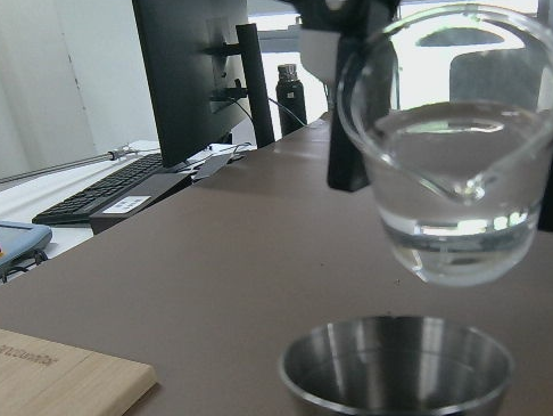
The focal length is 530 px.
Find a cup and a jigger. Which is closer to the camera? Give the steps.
Cup: pixel (457, 97), depth ≈ 11.9 cm
Jigger: pixel (397, 394), depth ≈ 21.5 cm
Depths: 11.9 < 21.5
Closer: cup
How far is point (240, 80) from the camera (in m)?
1.187
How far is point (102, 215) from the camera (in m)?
0.899
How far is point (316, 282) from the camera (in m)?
0.567
